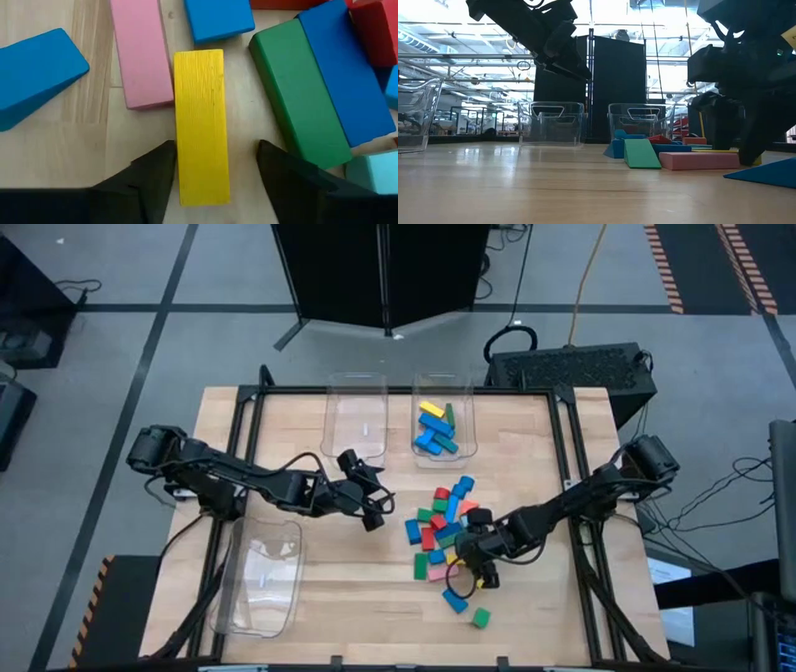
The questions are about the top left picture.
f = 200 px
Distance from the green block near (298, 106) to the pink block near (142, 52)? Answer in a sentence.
It's about 83 mm.

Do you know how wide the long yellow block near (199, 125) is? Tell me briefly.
25 mm or so.

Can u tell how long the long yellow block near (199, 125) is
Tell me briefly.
About 75 mm.

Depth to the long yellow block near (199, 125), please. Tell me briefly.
100 mm or so.

